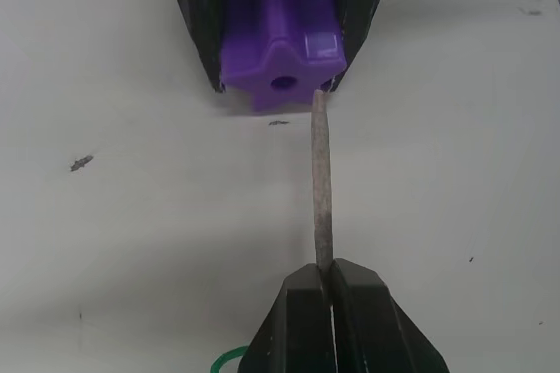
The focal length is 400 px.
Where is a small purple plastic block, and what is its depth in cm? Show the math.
Location: (283, 49)
Edges: (221, 55), (343, 55)
Size in the image = 343 - 221 = 122 px
Actual size ≈ 3.2 cm
Distance = focal length * actual size / size in the image = 400 * 3.2 / 122 = 10.5 cm
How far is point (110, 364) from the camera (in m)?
0.112
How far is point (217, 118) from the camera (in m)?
0.125
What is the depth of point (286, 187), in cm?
12.2
